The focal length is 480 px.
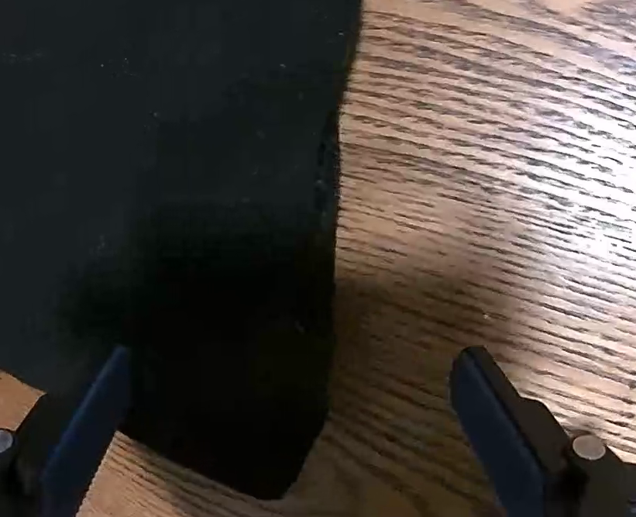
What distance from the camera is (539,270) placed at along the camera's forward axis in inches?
6.13

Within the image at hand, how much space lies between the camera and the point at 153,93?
0.20 metres

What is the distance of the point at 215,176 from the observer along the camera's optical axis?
18.9 centimetres

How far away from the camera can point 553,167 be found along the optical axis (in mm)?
153

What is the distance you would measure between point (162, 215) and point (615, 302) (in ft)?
0.60

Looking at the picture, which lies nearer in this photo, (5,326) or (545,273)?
(545,273)

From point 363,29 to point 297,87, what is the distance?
0.04 meters

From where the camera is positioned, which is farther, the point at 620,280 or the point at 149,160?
the point at 149,160

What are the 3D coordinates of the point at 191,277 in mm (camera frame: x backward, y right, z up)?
(-193, -52, -9)

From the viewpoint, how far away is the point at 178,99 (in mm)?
194

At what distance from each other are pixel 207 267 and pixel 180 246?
0.051ft

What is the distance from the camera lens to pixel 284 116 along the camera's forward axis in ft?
0.60

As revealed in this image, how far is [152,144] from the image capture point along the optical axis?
0.20 metres

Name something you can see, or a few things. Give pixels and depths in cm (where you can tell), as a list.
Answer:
- round wooden table [633, 80]
- black folded garment [145, 142]: 19.9 cm

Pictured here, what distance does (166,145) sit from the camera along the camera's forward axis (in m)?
0.20

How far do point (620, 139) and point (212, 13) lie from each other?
0.18m

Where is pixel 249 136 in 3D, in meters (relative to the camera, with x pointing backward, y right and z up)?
(-0.186, -0.028, 0.049)
